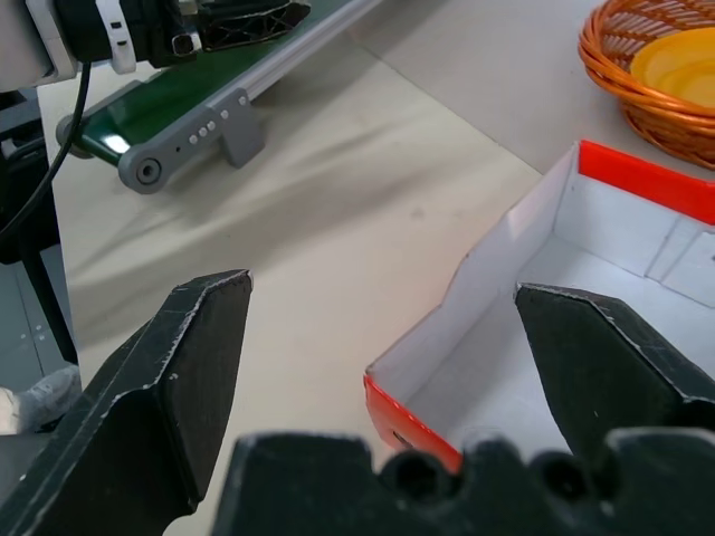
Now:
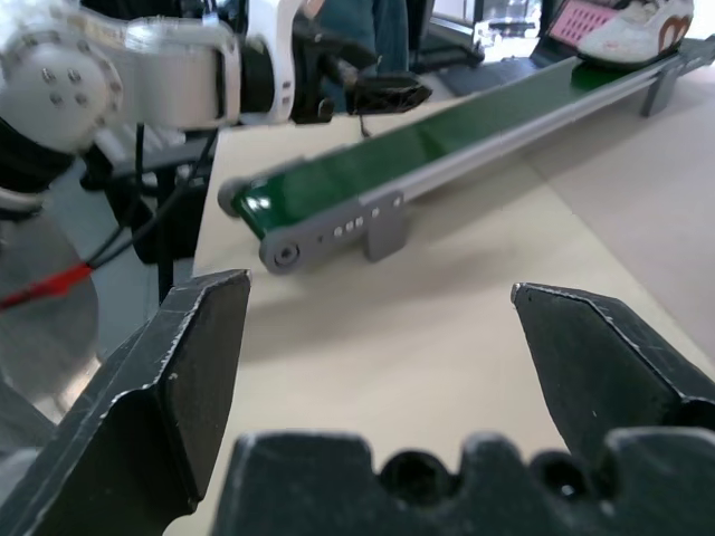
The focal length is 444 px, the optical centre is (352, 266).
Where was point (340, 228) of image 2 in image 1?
[194, 136]
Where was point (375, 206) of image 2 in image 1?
[223, 108]
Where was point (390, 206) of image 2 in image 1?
[237, 105]
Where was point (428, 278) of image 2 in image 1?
[294, 167]
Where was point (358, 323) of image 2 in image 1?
[239, 222]
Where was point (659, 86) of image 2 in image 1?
out of view
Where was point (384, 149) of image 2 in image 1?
[218, 55]
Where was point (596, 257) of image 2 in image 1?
[432, 113]
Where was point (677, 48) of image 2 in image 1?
out of view
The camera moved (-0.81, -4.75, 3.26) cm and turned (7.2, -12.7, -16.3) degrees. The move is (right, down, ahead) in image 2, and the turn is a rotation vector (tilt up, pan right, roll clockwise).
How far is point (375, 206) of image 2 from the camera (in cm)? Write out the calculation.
Match in image 1: (223, 108)
Lens distortion: small
With the camera's turn undone = (223, 108) rotated by (-7.2, 12.7, 16.3) degrees = (365, 157)
Parallax in y = 157 − 206 = -49 px
Pixels from centre = 157 − 266 = -109 px
Depth = (focal length × move down − pixels from centre × move ahead) / parallax = (444 × (-4.75) − (-109) × 3.26) / (-49) = (-2109 − (-355.34)) / (-49) = -1753.66 / (-49) = 35.8 cm
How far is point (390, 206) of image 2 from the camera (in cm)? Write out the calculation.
Match in image 1: (237, 105)
Lens distortion: small
With the camera's turn undone = (237, 105) rotated by (-7.2, 12.7, 16.3) degrees = (378, 157)
Parallax in y = 157 − 206 = -49 px
Pixels from centre = 157 − 266 = -109 px
Depth = (focal length × move down − pixels from centre × move ahead) / parallax = (444 × (-4.75) − (-109) × 3.26) / (-49) = (-2109 − (-355.34)) / (-49) = -1753.66 / (-49) = 35.8 cm
